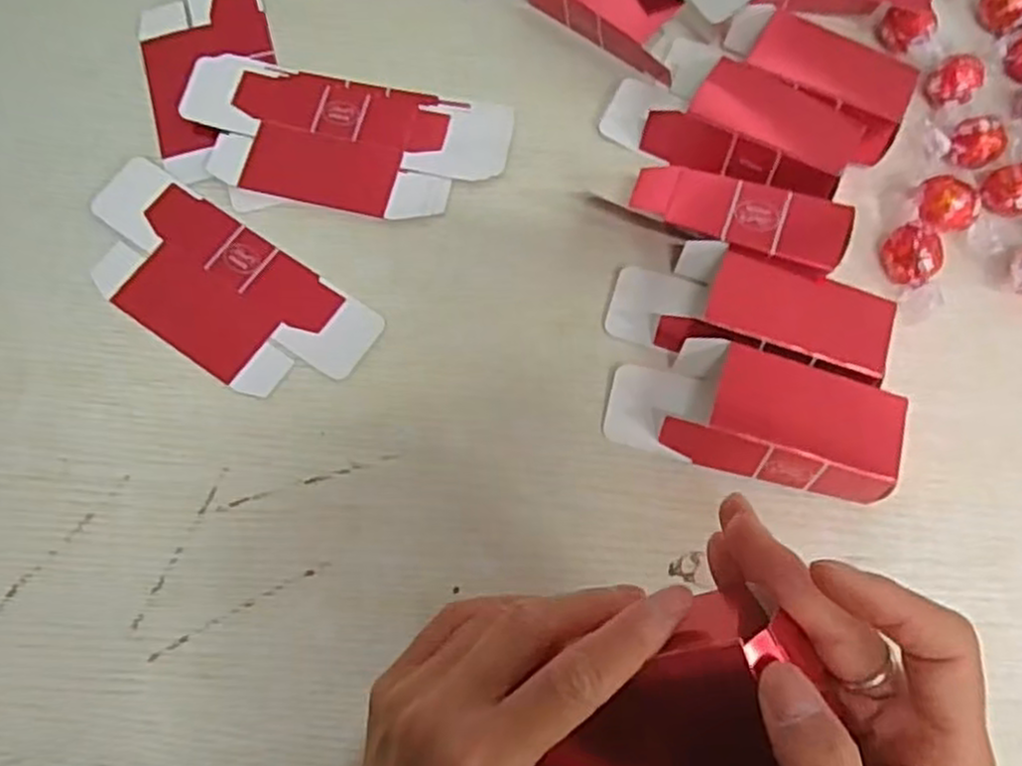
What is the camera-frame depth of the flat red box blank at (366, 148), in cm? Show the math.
Edge pixels: (178, 105), (505, 169)
Actual size across the view ≈ 19.5 cm
Size in pixels = √((505 − 178)² + (169 − 105)²) = 333 px
Focal length ≈ 750 px
Depth = focal length × actual size ÷ size in pixels = 750 × 19.5 ÷ 333 = 43.9 cm
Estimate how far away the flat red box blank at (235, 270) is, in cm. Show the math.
Edge pixels: (92, 200), (351, 373)
Actual size across the view ≈ 17.2 cm
Size in pixels = √((351 − 92)² + (373 − 200)²) = 311 px
Depth = focal length × actual size ÷ size in pixels = 750 × 17.2 ÷ 311 = 41.5 cm
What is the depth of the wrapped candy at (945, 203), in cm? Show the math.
Edge pixels: (918, 203), (980, 203)
Actual size across the view ≈ 3.4 cm
Size in pixels = 980 − 918 = 62 px
Depth = focal length × actual size ÷ size in pixels = 750 × 3.4 ÷ 62 = 41.1 cm
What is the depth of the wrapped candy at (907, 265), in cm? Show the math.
Edge pixels: (913, 221), (913, 322)
Actual size across the view ≈ 5.5 cm
Size in pixels = 322 − 221 = 101 px
Depth = focal length × actual size ÷ size in pixels = 750 × 5.5 ÷ 101 = 40.8 cm
